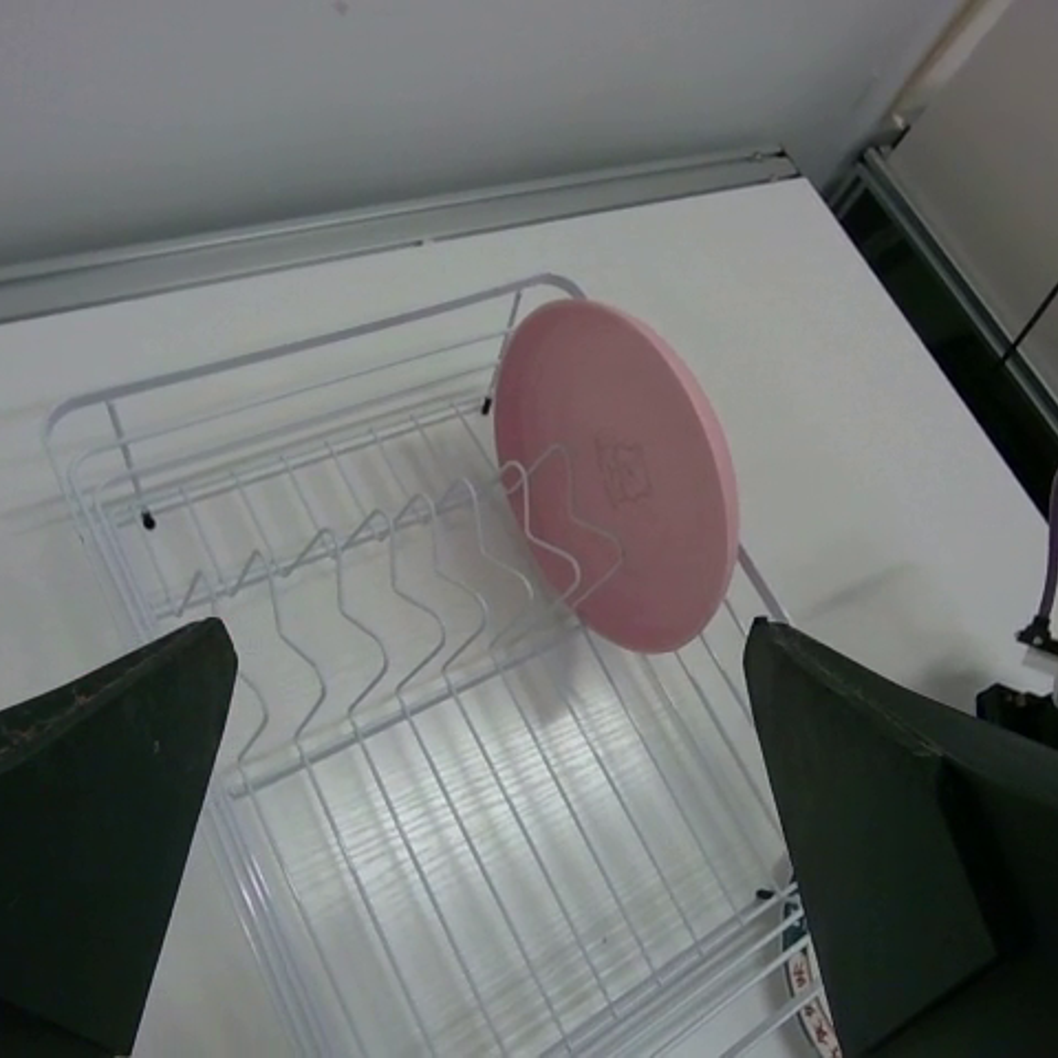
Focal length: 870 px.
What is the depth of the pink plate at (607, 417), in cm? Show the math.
True span ≈ 19.0 cm
Edges: (542, 306), (695, 636)
Span in pixels = √((695 − 542)² + (636 − 306)²) = 364 px
Depth = focal length × true span ÷ span in pixels = 870 × 19.0 ÷ 364 = 45.4 cm
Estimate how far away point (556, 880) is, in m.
0.486
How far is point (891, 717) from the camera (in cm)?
9.5
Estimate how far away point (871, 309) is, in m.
0.771
